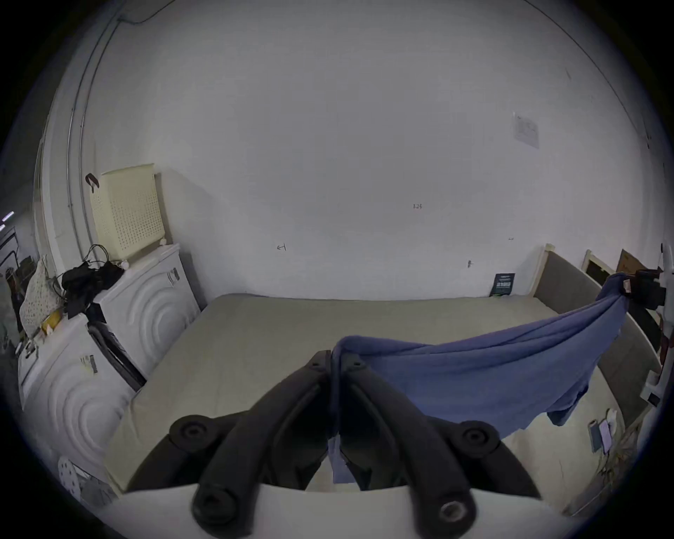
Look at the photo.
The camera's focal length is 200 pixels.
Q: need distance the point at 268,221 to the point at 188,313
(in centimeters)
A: ~71.0 cm
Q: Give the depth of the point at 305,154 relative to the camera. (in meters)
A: ~0.749 m
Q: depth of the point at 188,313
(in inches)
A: ~36.1 in
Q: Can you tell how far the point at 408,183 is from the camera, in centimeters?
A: ~77.0 cm
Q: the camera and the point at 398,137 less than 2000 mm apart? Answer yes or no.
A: Yes
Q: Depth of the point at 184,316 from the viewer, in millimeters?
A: ~874 mm
